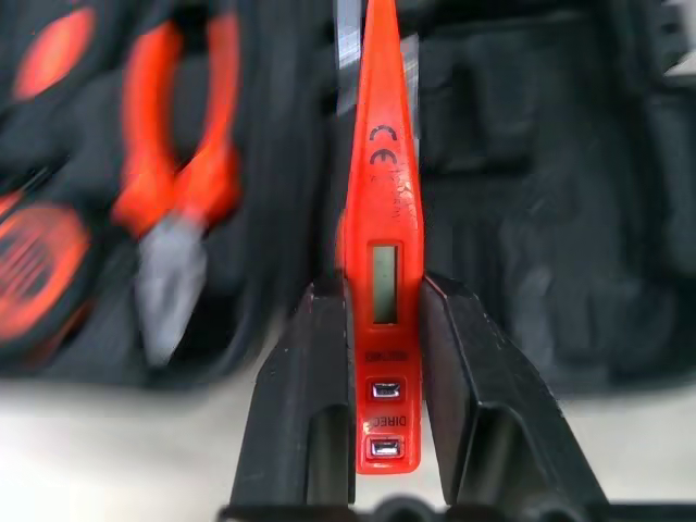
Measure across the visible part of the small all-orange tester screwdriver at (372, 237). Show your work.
Real span ≈ 1.7 cm
Edges: (340, 237), (423, 237)
Span in pixels = 423 - 340 = 83 px
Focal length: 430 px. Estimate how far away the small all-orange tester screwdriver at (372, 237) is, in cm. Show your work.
Depth = focal length · real span / span in pixels = 430 · 1.7 / 83 = 8.8 cm
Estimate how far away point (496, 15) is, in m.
0.175
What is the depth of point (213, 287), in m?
0.153
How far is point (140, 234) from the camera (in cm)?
16.3
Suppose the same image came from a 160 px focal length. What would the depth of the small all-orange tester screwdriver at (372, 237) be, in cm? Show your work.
Depth = focal length · real span / span in pixels = 160 · 1.7 / 83 = 3.3 cm
